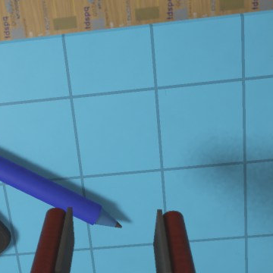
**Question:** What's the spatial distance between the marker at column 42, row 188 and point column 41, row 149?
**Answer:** Roughly 3 centimetres.

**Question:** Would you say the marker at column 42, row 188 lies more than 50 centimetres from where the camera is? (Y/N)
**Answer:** N.

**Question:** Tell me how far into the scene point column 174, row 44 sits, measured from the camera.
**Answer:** Roughly 20 centimetres.

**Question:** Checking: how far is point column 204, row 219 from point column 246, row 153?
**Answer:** Roughly 5 centimetres.

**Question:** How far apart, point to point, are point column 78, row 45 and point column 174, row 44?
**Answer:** Roughly 6 centimetres.

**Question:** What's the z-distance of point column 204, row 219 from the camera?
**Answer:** Roughly 23 centimetres.

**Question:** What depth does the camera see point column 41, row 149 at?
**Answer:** Roughly 21 centimetres.

